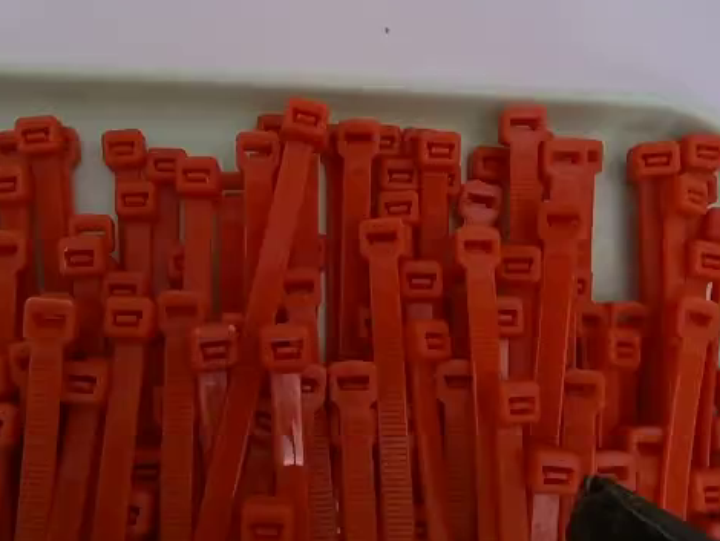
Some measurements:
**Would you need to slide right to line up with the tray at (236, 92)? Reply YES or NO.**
NO.

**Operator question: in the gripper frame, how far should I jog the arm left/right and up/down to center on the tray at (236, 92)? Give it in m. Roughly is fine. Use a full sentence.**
Aligning the claw with the tray at (236, 92) in the gripper's frame takes 0.01 metres left and 0.05 metres up.

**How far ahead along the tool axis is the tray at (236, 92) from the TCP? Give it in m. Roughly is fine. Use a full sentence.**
Along the tool axis, the tray at (236, 92) sits beyond the tool tip by 0.07 metres.

